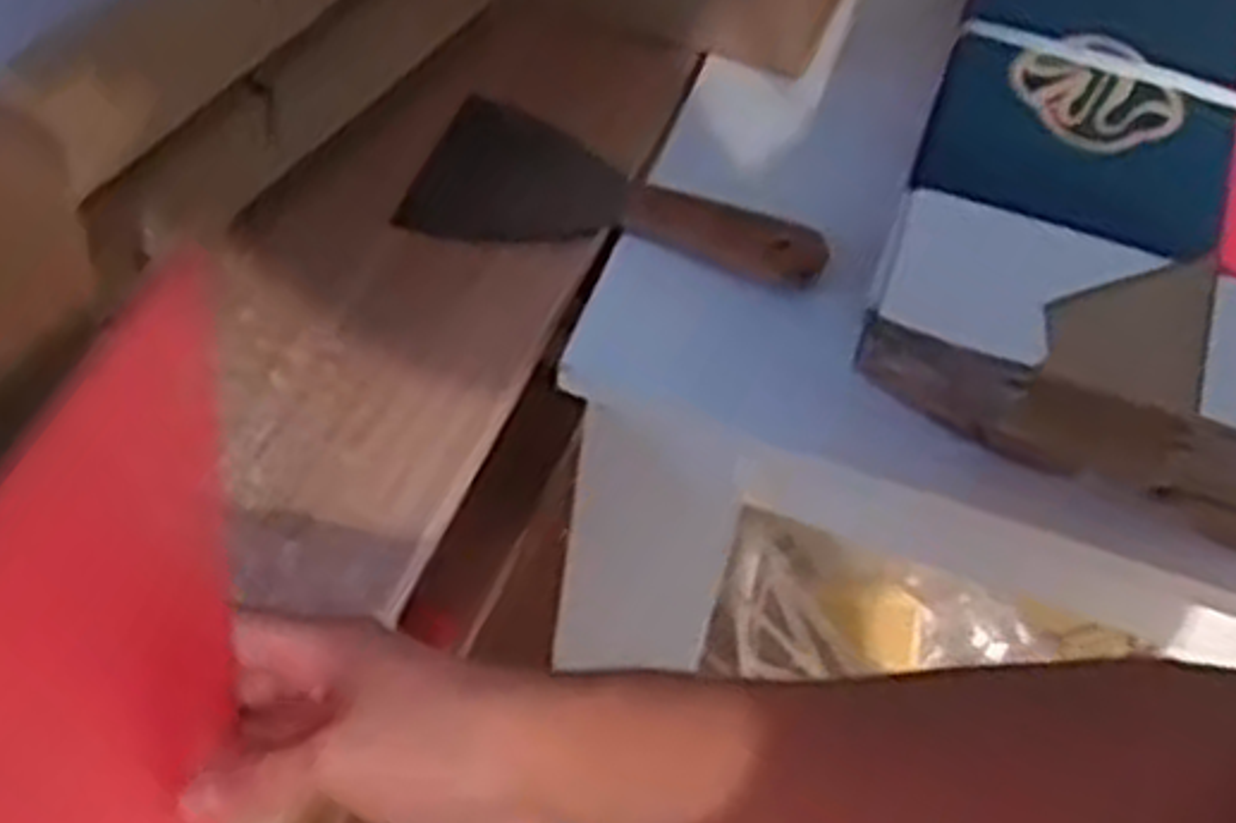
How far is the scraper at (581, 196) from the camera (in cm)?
77.5
